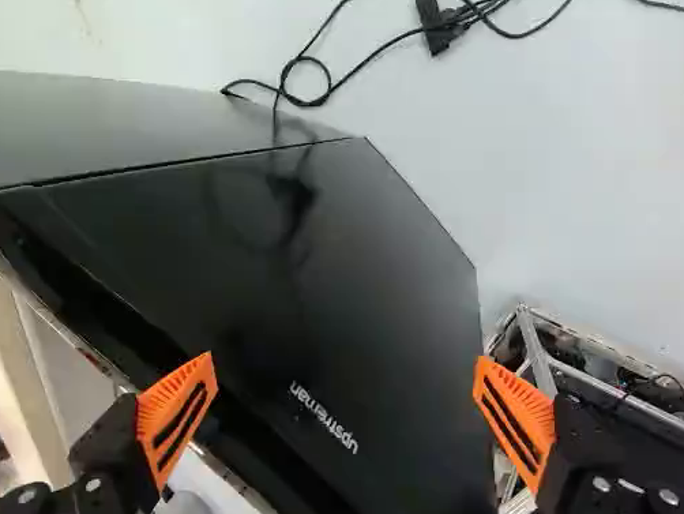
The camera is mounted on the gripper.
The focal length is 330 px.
(1) how far between the surface at (218, 458) and the surface at (671, 221)
(Unit: metres) Just the number.
Solution: 1.01
(2) Depth check: which is nearer the camera, the surface at (225, 205) or the surface at (612, 345)?
Solution: surface at (225, 205)
(3) Determine the distance from the surface at (365, 120) to the surface at (623, 401). (Unit: metres) Just the number.
Solution: 0.83
(4) Measure the straight-line distance from the surface at (612, 345) to the surface at (225, 205). (Unit: metres) Just the number.
Solution: 1.00
(5) The surface at (476, 102) is how far from the camera (metres)? Just the number.
Solution: 0.79
